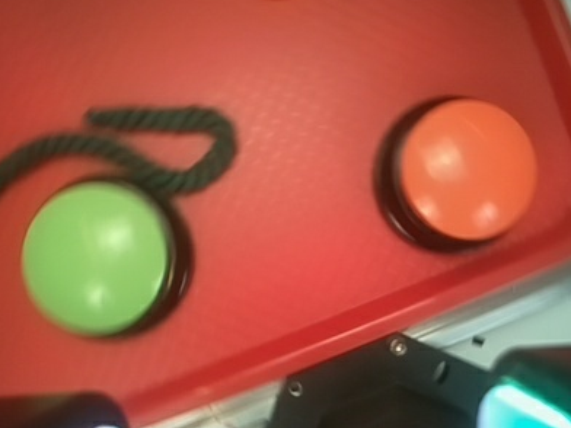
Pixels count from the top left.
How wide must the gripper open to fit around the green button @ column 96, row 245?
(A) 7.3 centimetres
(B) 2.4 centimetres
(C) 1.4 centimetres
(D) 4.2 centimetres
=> (A) 7.3 centimetres
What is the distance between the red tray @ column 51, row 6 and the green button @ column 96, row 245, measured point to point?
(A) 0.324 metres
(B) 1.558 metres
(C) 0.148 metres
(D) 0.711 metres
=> (C) 0.148 metres
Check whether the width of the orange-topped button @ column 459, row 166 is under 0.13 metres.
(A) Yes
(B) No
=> (A) Yes
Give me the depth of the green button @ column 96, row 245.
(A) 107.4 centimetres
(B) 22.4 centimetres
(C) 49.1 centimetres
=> (B) 22.4 centimetres
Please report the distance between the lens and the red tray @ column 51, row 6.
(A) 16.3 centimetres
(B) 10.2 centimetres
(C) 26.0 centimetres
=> (C) 26.0 centimetres
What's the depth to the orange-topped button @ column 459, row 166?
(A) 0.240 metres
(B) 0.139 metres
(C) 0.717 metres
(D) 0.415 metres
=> (A) 0.240 metres
